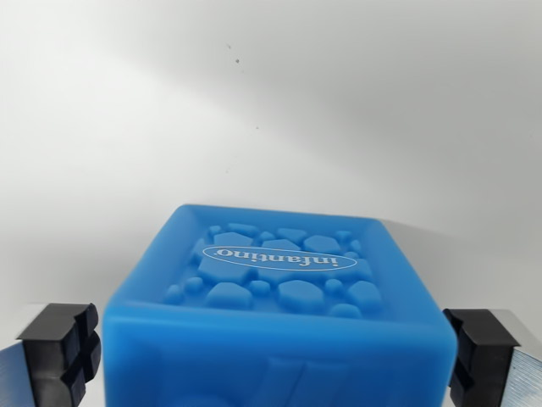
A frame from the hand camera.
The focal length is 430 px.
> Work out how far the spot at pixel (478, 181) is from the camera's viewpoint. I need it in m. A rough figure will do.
0.11 m
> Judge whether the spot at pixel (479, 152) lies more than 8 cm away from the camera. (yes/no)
Yes
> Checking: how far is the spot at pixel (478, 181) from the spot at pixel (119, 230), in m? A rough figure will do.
0.10 m
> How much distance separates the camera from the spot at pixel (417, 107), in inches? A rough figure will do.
4 in
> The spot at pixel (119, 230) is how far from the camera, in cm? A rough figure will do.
12 cm
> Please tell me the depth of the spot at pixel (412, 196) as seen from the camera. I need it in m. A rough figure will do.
0.11 m
